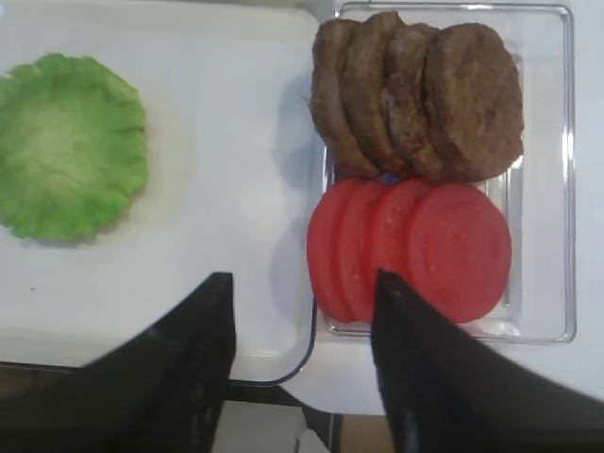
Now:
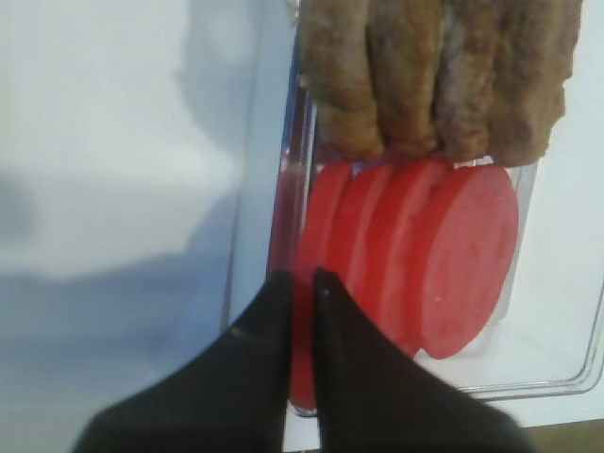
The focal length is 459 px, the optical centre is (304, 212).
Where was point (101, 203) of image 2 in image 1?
[230, 220]
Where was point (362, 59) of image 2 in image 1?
[339, 115]
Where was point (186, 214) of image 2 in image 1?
[275, 227]
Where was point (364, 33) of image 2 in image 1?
[340, 103]
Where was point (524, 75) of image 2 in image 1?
[442, 118]
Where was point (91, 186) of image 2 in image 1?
[225, 211]
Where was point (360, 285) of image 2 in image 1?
[360, 241]
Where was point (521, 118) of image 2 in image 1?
[449, 142]
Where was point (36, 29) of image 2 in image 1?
[205, 134]
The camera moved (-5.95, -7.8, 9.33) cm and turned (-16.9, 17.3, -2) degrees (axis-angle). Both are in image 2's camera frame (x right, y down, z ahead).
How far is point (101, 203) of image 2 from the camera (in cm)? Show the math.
In image 1: (230, 220)
Lens distortion: small
With the camera's turn undone = (230, 220) rotated by (16.9, -17.3, 2) degrees = (70, 68)
Shift in y = 68 - 203 = -135 px
Pixels from centre = 68 - 212 = -144 px
Depth = (focal length * move down - pixels from centre * move ahead) / shift = (459 * (-7.8) - (-144) * 9.33) / (-135) = (-3580.2 - (-1343.52)) / (-135) = -2236.68 / (-135) = 16.6 cm
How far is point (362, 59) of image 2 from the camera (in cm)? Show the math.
In image 1: (339, 115)
Lens distortion: small
With the camera's turn undone = (339, 115) rotated by (16.9, -17.3, 2) degrees = (200, -47)
Shift in x = 200 - 362 = -162 px
Pixels from centre = 200 - 304 = -104 px
Depth = (focal length * move right - pixels from centre * move ahead) / shift = (459 * (-5.95) - (-104) * 9.33) / (-162) = (-2731.05 - (-970.32)) / (-162) = -1760.73 / (-162) = 10.9 cm
